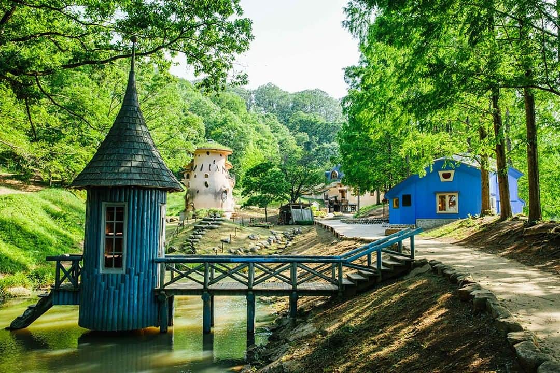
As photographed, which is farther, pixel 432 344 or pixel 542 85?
pixel 542 85

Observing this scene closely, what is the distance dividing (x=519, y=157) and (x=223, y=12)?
850 inches

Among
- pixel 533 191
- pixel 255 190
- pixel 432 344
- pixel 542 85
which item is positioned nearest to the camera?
pixel 432 344

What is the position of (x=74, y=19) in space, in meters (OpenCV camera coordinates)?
(-6.43, -5.24, 12.70)

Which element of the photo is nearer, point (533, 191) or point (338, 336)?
point (338, 336)

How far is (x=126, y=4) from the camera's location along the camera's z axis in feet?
41.0

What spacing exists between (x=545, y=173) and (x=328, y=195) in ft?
136

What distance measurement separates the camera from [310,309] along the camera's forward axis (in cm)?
1094

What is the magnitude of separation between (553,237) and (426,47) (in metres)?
6.16

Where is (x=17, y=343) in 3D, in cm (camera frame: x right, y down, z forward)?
(-658, 393, 1016)

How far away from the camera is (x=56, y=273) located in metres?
11.2

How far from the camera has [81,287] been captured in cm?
1080

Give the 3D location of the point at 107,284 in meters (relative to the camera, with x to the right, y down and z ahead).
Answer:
(-4.50, 2.55, 10.55)

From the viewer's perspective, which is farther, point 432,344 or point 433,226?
point 433,226

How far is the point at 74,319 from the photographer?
12656 millimetres

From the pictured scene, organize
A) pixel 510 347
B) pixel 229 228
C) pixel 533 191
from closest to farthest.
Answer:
pixel 510 347, pixel 533 191, pixel 229 228

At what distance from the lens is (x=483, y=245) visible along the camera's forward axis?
1382cm

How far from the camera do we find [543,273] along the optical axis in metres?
8.62

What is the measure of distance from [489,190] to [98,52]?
21.3m

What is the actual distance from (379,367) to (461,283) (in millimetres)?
2571

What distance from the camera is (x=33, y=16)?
12.9 m

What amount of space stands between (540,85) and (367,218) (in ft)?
91.0

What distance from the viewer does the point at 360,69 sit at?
25.1 m
